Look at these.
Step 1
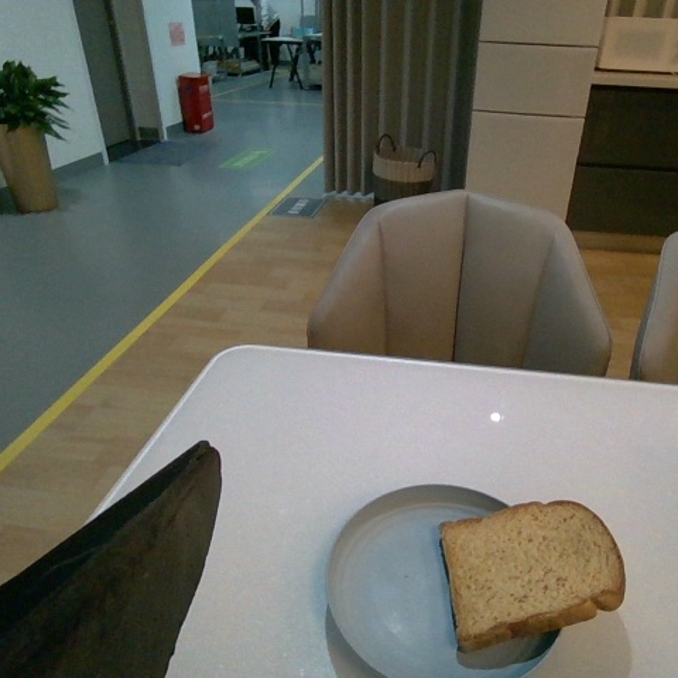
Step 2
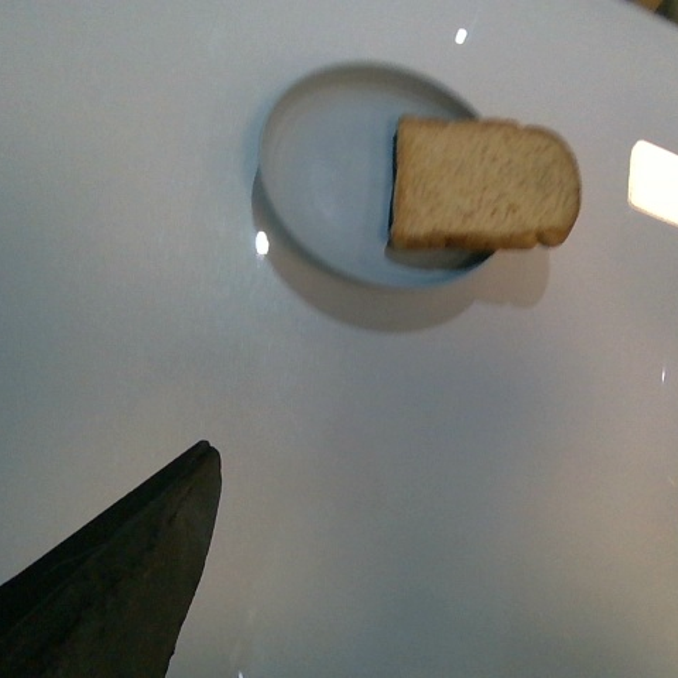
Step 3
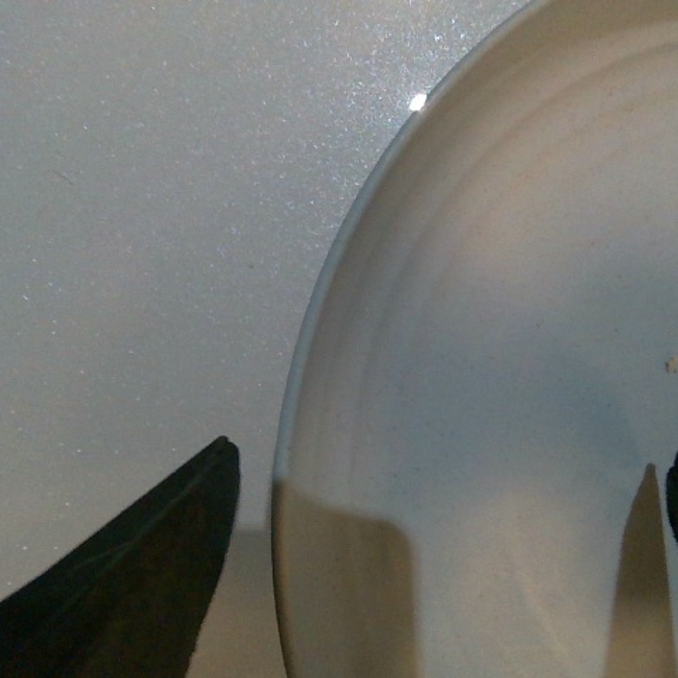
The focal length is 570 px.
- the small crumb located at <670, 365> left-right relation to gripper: right
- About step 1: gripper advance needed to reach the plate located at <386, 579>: 238 mm
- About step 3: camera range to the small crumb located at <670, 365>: 107 mm
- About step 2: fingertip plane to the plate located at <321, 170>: 352 mm
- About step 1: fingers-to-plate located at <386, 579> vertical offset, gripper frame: down 341 mm
